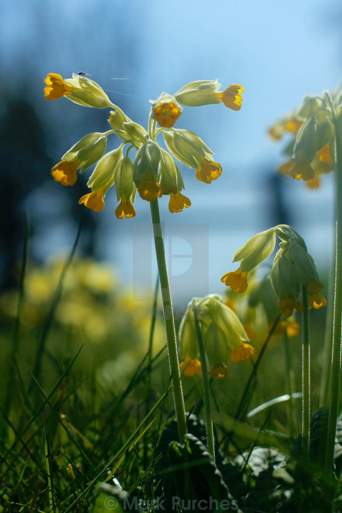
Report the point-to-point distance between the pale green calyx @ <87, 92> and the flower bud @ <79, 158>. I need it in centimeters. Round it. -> 3 centimeters.
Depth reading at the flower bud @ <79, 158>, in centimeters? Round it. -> 23 centimeters.
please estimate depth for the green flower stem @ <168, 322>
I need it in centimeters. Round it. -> 20 centimeters.
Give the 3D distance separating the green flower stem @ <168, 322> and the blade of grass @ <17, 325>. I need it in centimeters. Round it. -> 9 centimeters.
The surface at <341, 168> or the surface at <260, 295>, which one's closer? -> The surface at <341, 168>.
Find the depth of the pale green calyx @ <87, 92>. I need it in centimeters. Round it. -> 23 centimeters.
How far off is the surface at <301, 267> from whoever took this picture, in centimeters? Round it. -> 21 centimeters.
